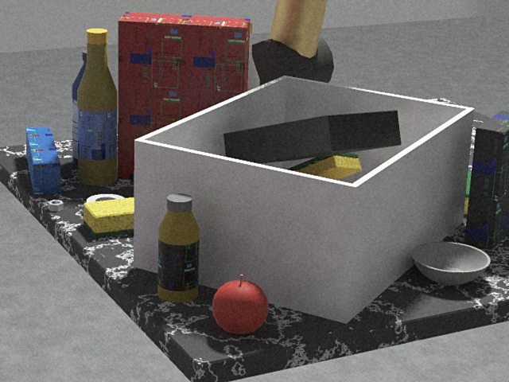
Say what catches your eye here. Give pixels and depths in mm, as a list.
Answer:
- bottle (178, 251): 1454 mm

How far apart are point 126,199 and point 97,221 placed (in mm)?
77

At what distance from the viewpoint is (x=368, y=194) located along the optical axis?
1.42m

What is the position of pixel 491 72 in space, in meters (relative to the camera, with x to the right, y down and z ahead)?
(1.182, -0.590, 6.138)

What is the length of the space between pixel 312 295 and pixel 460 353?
185.5 cm

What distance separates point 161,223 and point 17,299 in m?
2.06

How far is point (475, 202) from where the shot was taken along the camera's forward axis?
166.6 cm

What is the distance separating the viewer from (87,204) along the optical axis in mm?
1688

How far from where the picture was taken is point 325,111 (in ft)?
5.98

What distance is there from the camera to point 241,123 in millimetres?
1740

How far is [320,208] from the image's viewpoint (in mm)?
1413

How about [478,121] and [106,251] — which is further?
[478,121]

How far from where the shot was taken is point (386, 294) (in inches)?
59.94

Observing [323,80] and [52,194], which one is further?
[323,80]

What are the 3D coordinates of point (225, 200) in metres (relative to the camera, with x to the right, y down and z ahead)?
(-0.035, 0.012, 1.475)

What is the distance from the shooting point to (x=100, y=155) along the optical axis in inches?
72.60

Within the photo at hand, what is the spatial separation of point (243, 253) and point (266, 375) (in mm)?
1632

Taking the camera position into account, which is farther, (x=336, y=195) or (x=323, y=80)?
(x=323, y=80)
